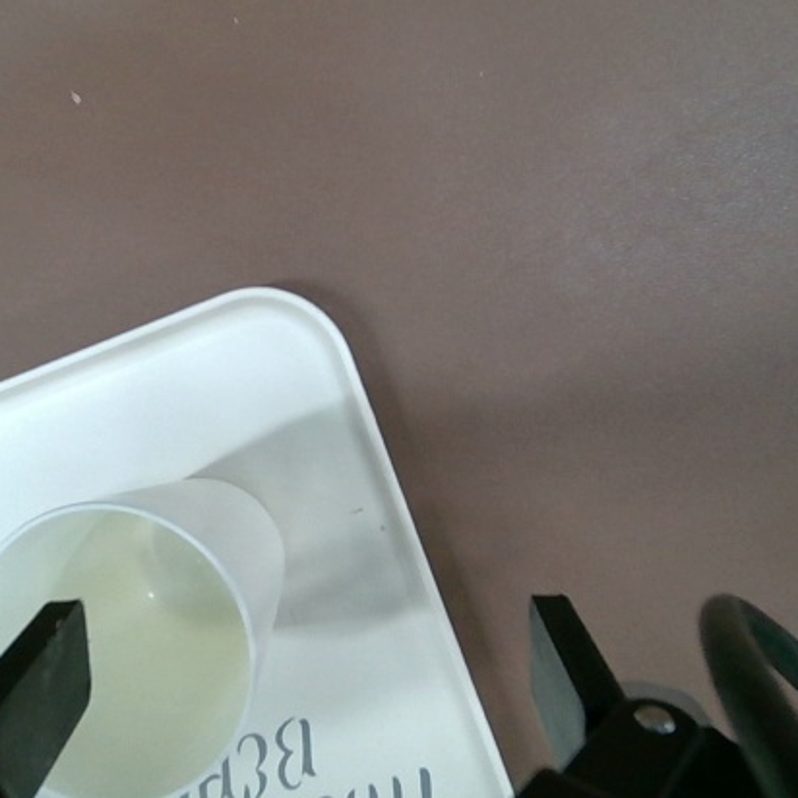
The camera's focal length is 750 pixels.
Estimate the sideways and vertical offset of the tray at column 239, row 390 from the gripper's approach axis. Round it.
Move 0.03 m to the left and 0.03 m up.
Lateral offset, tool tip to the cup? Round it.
I'd say 0.05 m to the left.
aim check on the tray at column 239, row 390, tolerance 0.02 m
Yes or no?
No.
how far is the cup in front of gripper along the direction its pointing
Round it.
The cup is 0.09 m ahead.
